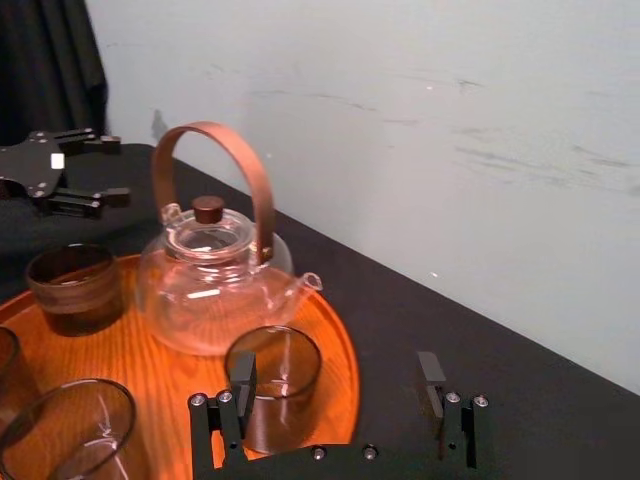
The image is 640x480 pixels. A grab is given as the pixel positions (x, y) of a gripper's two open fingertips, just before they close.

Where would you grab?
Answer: [[21, 305], [132, 276]]

